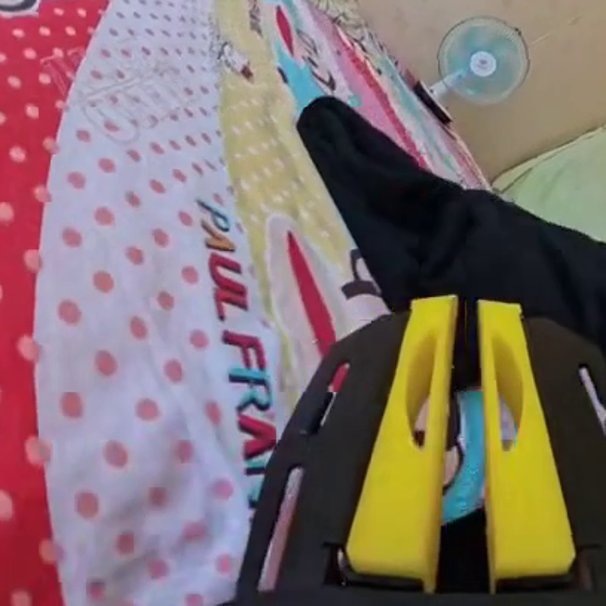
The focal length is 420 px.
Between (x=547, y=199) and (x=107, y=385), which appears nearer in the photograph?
(x=107, y=385)

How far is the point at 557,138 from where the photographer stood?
1834 mm

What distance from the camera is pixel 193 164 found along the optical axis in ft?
0.77

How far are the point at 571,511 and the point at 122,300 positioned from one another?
0.16 meters

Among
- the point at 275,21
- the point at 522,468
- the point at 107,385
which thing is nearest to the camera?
the point at 522,468

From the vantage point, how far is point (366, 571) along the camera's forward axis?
6.1 centimetres

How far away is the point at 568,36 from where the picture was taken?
133.2 cm

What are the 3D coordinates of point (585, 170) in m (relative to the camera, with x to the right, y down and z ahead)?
(1.396, -0.719, 1.732)

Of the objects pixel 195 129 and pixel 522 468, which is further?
pixel 195 129

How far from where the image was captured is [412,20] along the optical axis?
1317mm

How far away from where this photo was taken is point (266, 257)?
24.0cm

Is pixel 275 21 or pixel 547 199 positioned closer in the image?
pixel 275 21

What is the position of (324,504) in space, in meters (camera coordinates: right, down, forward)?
(0.002, 0.036, 0.072)

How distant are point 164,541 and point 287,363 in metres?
0.10

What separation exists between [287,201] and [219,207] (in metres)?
0.08

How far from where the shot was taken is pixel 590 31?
130.3 centimetres

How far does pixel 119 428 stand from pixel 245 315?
0.08 m

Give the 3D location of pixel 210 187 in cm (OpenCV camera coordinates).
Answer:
(-5.4, -6.2, 23.5)

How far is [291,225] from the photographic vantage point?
28.3cm

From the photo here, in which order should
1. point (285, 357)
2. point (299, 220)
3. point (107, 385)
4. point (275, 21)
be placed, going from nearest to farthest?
point (107, 385), point (285, 357), point (299, 220), point (275, 21)

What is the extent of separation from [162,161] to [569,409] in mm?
214

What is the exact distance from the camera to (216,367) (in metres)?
0.17

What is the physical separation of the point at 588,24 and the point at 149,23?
1.91 meters
